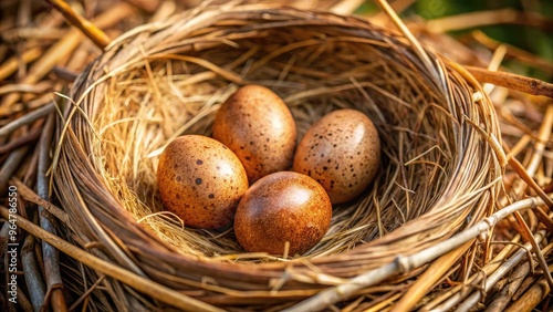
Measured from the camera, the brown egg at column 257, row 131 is 0.28 m away.
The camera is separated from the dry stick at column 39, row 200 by 0.25 m.
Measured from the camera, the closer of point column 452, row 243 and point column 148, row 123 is point column 452, row 243.
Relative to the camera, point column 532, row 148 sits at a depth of 0.30 m.
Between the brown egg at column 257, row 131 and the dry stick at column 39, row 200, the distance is 0.08 m.
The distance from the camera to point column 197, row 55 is 0.30 m.
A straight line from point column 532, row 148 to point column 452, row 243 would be 0.09 m long.
